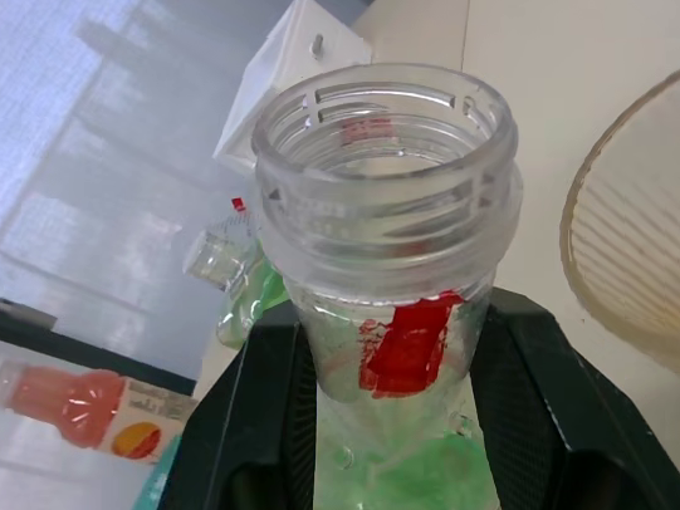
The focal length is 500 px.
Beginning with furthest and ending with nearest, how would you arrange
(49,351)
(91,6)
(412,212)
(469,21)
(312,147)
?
1. (91,6)
2. (49,351)
3. (469,21)
4. (312,147)
5. (412,212)

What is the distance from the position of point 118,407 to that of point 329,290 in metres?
0.397

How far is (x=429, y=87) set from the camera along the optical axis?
0.075 meters

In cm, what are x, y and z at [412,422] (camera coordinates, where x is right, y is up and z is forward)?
(1.3, -2.9, 8.7)

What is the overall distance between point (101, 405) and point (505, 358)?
0.402 m

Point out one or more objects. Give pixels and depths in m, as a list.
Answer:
- juice bottle (383,334): 0.068 m

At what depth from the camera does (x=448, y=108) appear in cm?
7.6

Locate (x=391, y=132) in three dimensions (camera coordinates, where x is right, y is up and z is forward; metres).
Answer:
(0.008, 0.020, 0.081)

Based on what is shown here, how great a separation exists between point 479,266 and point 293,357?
29 millimetres

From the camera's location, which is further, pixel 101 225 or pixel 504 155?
pixel 101 225

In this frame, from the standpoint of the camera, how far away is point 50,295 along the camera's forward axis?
2.076 feet

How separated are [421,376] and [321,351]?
0.61 inches

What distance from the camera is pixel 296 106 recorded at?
0.075 metres

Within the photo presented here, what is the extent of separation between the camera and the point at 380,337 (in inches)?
2.69

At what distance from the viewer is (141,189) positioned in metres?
0.735

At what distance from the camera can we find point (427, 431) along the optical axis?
0.306 feet

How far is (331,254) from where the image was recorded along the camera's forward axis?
0.063 m

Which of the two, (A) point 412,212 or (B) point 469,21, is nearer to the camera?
(A) point 412,212
